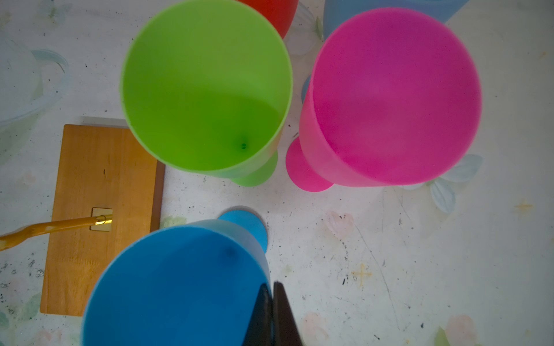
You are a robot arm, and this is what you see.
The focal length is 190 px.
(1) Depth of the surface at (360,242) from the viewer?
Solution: about 25.1 centimetres
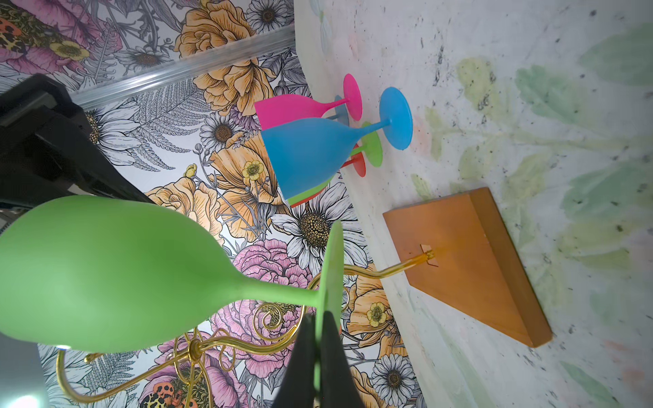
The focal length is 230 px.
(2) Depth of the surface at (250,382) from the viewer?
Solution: about 63.1 centimetres
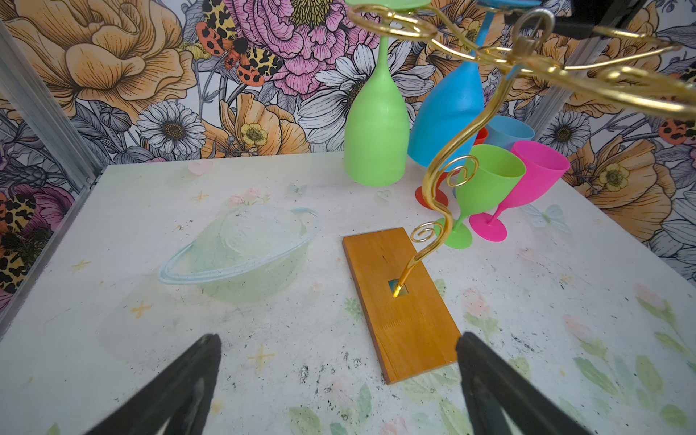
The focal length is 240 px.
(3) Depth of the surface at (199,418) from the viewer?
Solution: about 8.0 centimetres
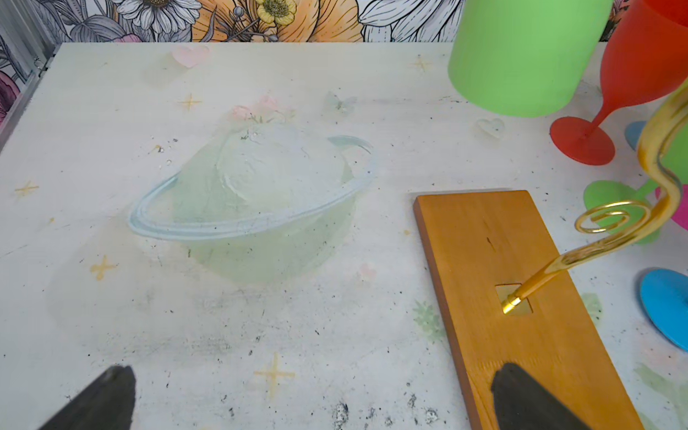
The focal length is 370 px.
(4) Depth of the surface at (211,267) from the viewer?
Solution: about 34.9 centimetres
